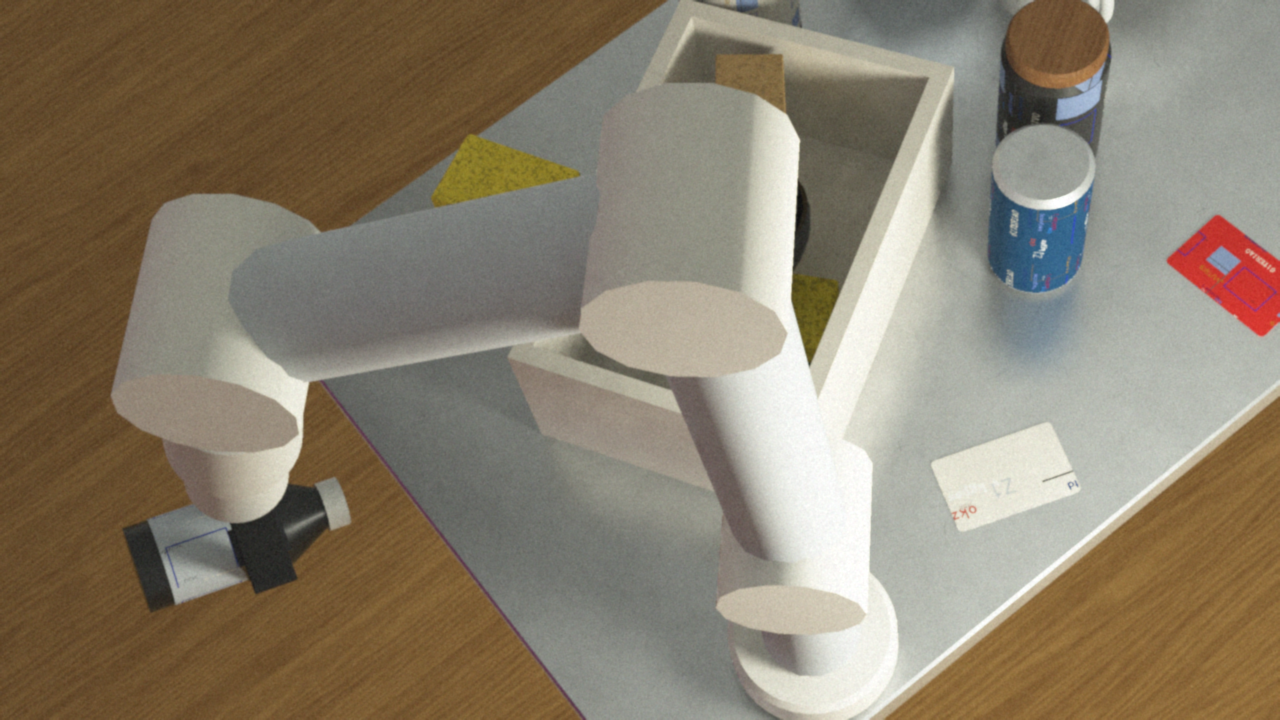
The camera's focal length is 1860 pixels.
Q: How far is the bottle at <205, 552> from me, looking through this camera? Measure in metres.
A: 1.08 m
Q: How far is the card at <1232, 273> from me, looking through this camera? Measure in metres.
A: 1.29 m
Q: How far is the can at <1039, 207> from me, looking through this camera? Measure in metres.
A: 1.20 m
